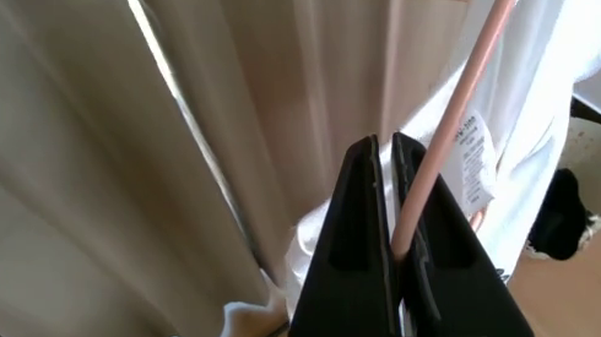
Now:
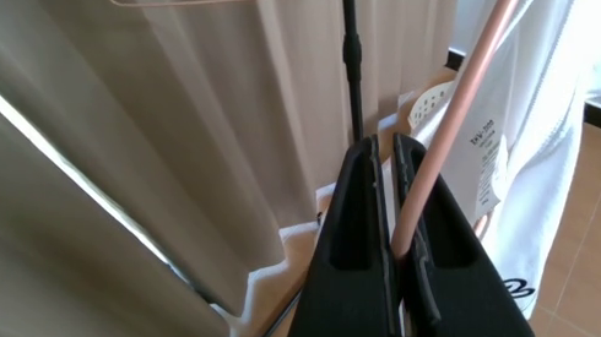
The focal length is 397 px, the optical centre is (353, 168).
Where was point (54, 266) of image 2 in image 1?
[145, 199]
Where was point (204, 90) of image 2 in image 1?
[315, 71]
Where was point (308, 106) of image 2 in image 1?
[402, 108]
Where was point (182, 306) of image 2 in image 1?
[236, 267]
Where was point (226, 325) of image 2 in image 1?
[267, 295]
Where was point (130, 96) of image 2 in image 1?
[251, 62]
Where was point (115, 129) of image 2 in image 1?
[230, 89]
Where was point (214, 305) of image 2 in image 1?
[262, 274]
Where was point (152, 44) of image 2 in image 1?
[284, 18]
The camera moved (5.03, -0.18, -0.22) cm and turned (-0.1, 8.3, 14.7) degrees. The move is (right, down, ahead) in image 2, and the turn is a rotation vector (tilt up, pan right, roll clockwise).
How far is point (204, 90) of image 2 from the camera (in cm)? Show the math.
In image 1: (315, 71)
Lens distortion: small
With the camera's turn undone = (315, 71) rotated by (0.1, -8.3, -14.7) degrees = (232, 88)
Parallax in x = 232 − 204 = 28 px
Pixels from centre = 232 − 353 = -121 px
Depth = (focal length × move right − pixels from centre × move ahead) / parallax = (397 × 5.03 − (-121) × (-0.22)) / 28 = (1996.91 − 26.62) / 28 = 1970.29 / 28 = 70.4 cm
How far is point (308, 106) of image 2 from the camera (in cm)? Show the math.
In image 1: (402, 108)
Lens distortion: small
With the camera's turn undone = (402, 108) rotated by (0.1, -8.3, -14.7) degrees = (328, 104)
Parallax in x = 328 − 308 = 20 px
Pixels from centre = 328 − 353 = -25 px
Depth = (focal length × move right − pixels from centre × move ahead) / parallax = (397 × 5.03 − (-25) × (-0.22)) / 20 = (1996.91 − 5.5) / 20 = 1991.41 / 20 = 99.6 cm
